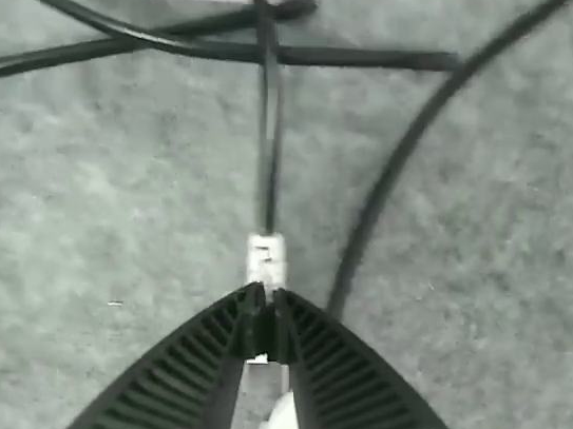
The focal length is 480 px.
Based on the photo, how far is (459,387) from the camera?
0.16m

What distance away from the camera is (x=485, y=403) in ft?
0.53

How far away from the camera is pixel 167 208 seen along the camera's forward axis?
145 millimetres

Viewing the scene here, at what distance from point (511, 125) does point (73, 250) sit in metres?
0.14

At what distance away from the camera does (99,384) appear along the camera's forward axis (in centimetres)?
15.8

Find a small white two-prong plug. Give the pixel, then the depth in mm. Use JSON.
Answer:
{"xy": [264, 258], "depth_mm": 135}

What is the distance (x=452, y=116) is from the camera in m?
0.14

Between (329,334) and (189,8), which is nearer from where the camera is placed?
(329,334)

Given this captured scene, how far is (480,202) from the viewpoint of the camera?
0.15 meters

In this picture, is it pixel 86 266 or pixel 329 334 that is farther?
pixel 86 266

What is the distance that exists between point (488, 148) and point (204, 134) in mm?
84

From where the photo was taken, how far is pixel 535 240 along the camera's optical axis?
0.487 ft

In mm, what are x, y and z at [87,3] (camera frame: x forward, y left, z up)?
(132, 54, 57)

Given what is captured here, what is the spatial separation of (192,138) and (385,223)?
0.208ft

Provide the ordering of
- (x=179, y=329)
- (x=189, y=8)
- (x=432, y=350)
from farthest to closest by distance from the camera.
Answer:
(x=432, y=350)
(x=189, y=8)
(x=179, y=329)

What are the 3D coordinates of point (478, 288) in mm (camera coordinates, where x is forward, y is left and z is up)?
(152, -61, -23)

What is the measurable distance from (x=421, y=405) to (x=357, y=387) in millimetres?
12

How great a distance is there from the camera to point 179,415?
84mm
